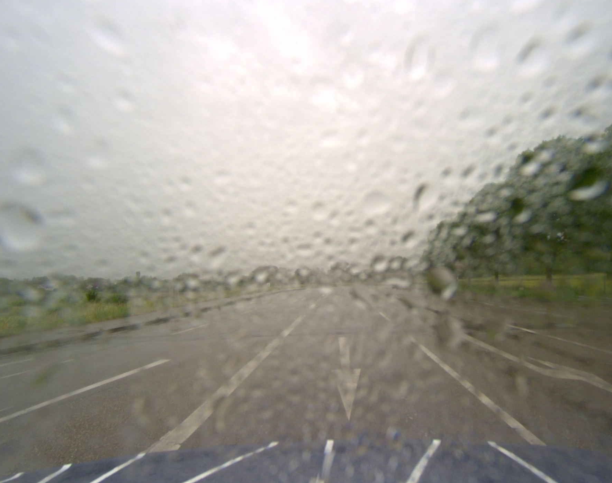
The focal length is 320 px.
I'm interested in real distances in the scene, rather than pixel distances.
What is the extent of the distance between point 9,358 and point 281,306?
42.6 ft

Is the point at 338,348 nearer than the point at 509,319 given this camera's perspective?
Yes

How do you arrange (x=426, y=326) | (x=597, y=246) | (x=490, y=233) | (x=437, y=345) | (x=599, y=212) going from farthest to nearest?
(x=490, y=233) → (x=597, y=246) → (x=599, y=212) → (x=426, y=326) → (x=437, y=345)

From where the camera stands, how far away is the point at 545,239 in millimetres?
27400

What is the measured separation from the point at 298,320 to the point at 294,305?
7456 millimetres

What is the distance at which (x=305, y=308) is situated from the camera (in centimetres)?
1750

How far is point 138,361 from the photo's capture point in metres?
7.36

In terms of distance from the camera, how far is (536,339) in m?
7.18

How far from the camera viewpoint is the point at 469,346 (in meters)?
6.76

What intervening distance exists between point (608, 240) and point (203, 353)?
88.8ft

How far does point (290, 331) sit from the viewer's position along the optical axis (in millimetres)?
10098

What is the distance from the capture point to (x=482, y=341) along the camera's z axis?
7.17 m

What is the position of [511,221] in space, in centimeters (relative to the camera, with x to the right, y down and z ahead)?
(1609, -151, 2367)

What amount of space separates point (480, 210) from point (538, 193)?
10.9m

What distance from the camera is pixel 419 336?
26.6 feet

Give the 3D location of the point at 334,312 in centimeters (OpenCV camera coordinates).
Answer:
(150, 356, 1525)

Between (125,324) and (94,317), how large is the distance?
1.29 meters

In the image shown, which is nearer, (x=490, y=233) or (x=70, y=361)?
(x=70, y=361)

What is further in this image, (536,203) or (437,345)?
(536,203)

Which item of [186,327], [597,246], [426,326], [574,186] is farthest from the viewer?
[597,246]

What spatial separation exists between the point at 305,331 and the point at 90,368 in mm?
5634

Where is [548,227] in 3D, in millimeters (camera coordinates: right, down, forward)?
(17377, -984, 21442)

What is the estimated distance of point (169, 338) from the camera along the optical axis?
34.0 ft
